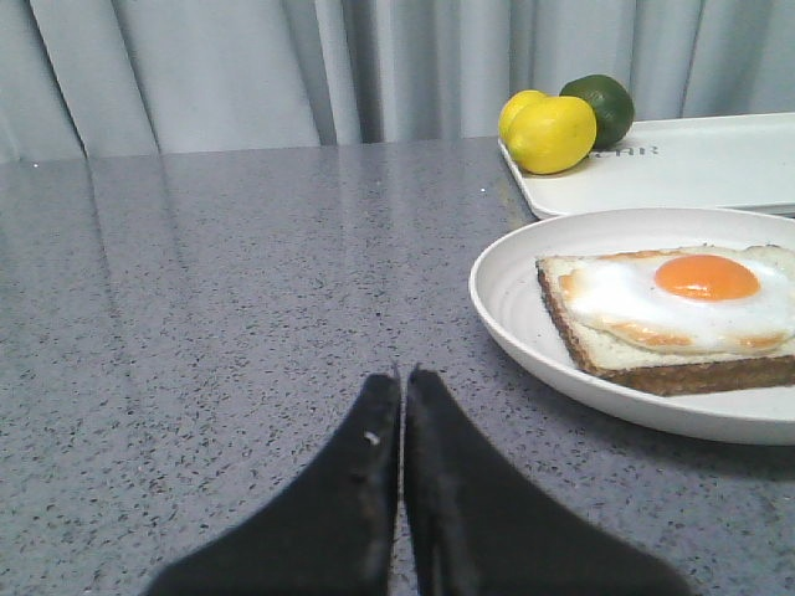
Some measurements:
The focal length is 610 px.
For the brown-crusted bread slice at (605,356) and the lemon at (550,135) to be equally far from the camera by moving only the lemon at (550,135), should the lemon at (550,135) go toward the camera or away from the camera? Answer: toward the camera
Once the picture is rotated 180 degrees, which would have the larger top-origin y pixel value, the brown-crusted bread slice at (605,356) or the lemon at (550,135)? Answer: the lemon
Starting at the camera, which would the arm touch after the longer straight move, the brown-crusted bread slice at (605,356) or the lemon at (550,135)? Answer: the lemon
